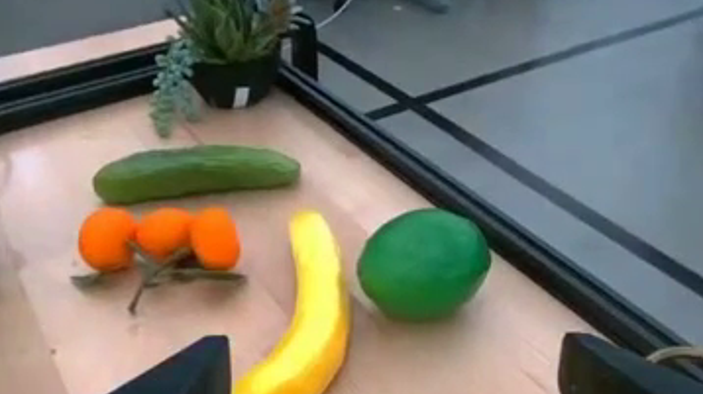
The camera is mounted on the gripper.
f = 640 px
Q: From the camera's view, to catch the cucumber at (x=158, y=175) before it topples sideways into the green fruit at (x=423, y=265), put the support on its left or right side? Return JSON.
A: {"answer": "right"}
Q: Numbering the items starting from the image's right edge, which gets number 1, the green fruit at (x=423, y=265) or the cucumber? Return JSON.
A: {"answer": "the green fruit"}
